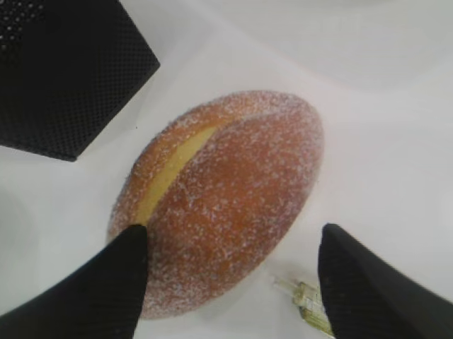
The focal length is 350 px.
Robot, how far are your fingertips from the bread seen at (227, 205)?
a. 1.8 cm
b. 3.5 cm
a
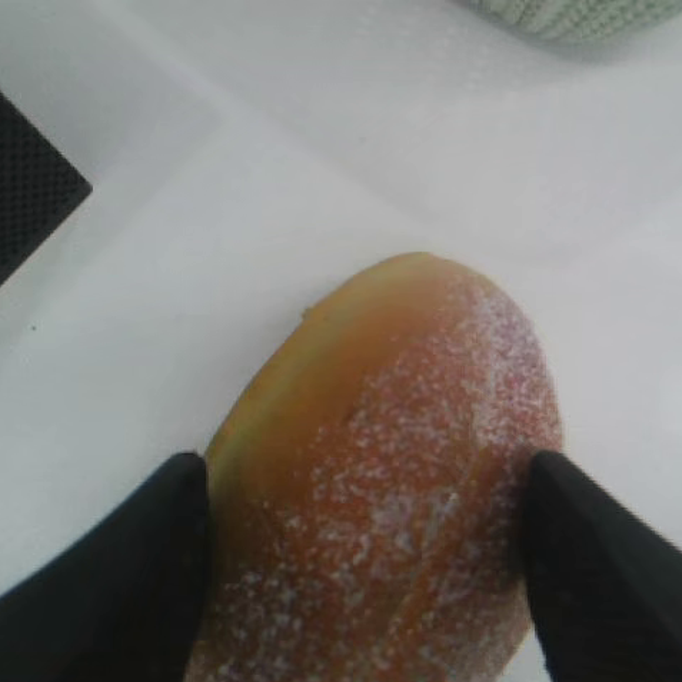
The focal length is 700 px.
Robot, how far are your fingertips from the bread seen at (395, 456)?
1.7 cm
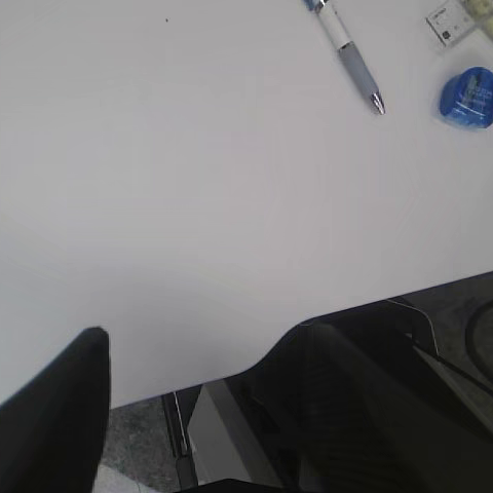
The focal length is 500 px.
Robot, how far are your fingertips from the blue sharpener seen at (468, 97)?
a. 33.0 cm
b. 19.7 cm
a
